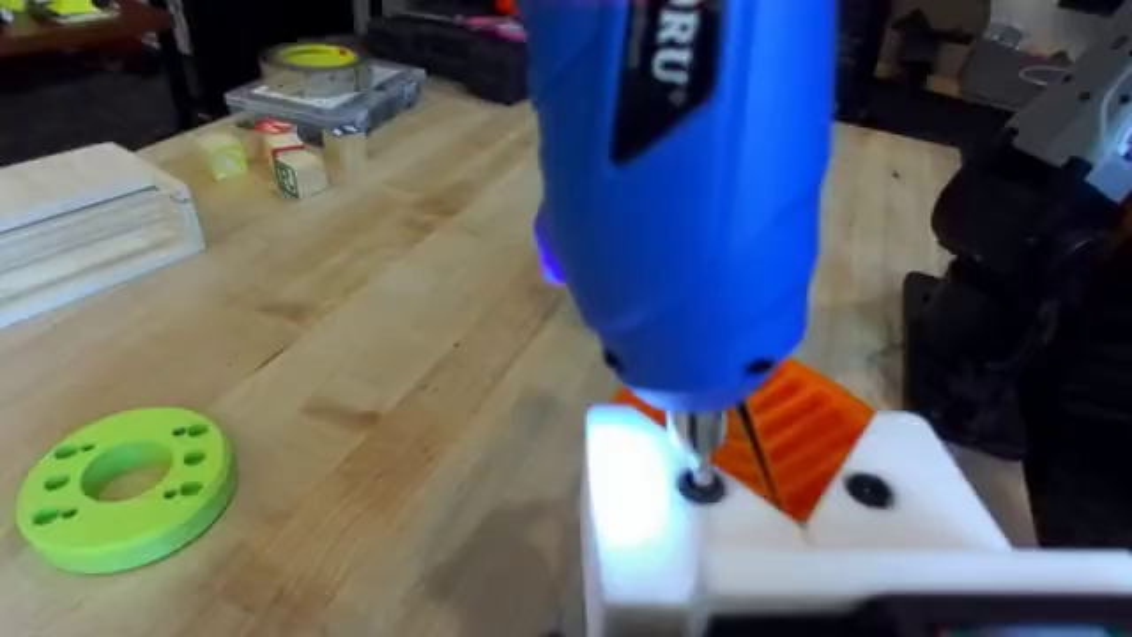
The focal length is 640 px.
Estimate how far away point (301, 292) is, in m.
0.462
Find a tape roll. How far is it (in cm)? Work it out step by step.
Location: (312, 69)
Edge pixels: (262, 69), (370, 69)
Size in pixels = 370 - 262 = 108 px
Physical size: about 10.8 cm
Distance = focal length * physical size / size in pixels = 640 * 10.8 / 108 = 64.0 cm
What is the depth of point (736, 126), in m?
0.068
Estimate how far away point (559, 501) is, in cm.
34.2
